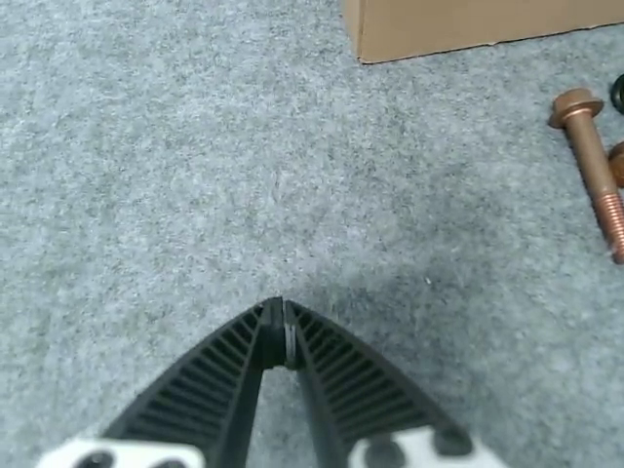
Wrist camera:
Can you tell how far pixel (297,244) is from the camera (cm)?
18.0 centimeters
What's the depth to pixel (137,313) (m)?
0.171 meters
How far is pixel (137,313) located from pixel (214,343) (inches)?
3.0 inches
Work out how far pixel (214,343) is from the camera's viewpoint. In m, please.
0.109 meters
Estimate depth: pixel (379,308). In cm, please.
16.9 centimeters
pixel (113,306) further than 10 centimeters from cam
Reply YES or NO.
YES
